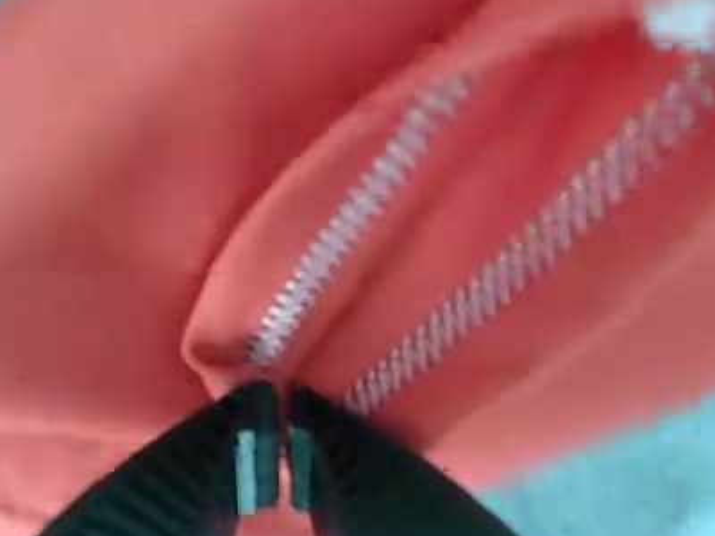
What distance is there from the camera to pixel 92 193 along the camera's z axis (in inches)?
4.05

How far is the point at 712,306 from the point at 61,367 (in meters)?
0.105

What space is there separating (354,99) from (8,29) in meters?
0.044

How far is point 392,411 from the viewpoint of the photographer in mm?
135

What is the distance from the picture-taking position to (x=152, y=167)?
105mm

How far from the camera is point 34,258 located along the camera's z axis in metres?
0.105

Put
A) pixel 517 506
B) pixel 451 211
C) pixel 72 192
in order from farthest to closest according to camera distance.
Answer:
pixel 517 506 > pixel 451 211 > pixel 72 192

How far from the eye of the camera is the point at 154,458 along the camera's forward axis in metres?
0.108

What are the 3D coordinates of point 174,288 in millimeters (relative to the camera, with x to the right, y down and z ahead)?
(-27, 3, 120)

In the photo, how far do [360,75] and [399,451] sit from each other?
0.052 metres

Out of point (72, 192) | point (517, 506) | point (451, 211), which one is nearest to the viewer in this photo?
point (72, 192)

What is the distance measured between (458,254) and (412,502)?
0.041 meters

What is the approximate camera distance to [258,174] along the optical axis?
11.2cm

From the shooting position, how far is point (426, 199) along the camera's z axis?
0.121 metres

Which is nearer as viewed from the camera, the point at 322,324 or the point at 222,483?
the point at 222,483

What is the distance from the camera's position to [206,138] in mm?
106

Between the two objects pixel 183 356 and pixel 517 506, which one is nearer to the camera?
pixel 183 356

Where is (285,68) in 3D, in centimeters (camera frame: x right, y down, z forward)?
(-0.9, -2.6, 10.5)

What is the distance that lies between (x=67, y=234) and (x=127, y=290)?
0.046ft

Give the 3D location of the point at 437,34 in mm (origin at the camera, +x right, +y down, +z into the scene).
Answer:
(10, -30, 106)

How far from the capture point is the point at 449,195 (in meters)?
0.122

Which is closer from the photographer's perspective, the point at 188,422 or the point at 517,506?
the point at 188,422
